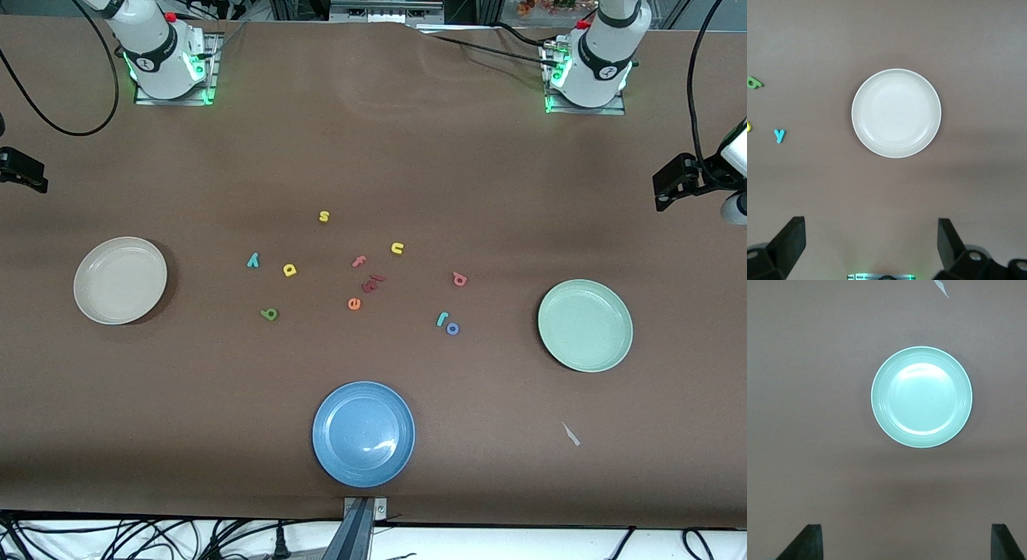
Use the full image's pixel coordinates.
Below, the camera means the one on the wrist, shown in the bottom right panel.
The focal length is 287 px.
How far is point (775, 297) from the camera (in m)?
0.565
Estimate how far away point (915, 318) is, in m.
0.564
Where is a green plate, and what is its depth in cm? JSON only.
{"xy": [921, 396], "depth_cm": 57.6}
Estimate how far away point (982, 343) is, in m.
0.567
